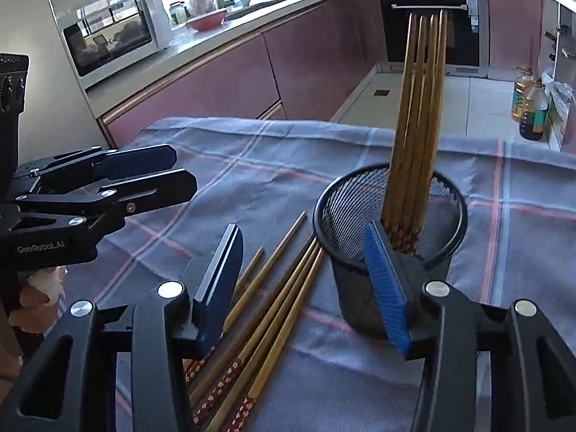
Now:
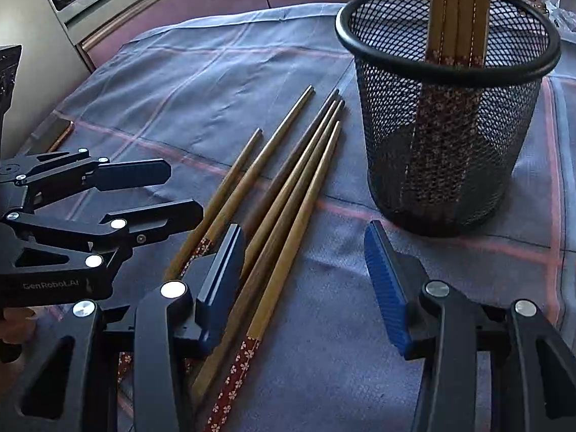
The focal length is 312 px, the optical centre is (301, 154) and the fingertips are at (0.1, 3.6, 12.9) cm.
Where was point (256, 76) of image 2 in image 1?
[261, 195]
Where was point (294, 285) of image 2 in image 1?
[283, 364]
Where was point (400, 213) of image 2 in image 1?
[357, 323]
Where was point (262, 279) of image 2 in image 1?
[261, 359]
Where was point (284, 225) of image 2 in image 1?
[278, 323]
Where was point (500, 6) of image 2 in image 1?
[438, 186]
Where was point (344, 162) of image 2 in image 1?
[323, 282]
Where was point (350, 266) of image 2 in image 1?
[321, 355]
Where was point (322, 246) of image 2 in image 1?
[304, 341]
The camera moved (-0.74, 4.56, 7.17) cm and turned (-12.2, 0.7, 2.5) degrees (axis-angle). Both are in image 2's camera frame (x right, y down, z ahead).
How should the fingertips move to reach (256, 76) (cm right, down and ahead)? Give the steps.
Match in image 1: (261, 195)
Lens distortion: too large to triangulate
Depth ≈ 27.8 cm
Right of the camera ≈ -4.2 cm
Down from the camera ≈ -7.2 cm
From the fingertips = (right, down, depth) − fingertips = (-4.2, -7.2, 27.8) − (0.1, 3.6, 12.9) = (-4.3, -10.8, 14.9) cm
Would closing now pinch that exact spot? no
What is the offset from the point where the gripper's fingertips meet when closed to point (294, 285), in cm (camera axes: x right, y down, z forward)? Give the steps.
Match in image 1: (283, 364)
Lens distortion: too large to triangulate
Depth ≈ 14.2 cm
Right of the camera ≈ -0.4 cm
Down from the camera ≈ 6.3 cm
From the fingertips = (right, down, depth) − fingertips = (-0.4, 6.3, 14.2) − (0.1, 3.6, 12.9) = (-0.5, 2.7, 1.3) cm
Would closing now pinch that exact spot? no
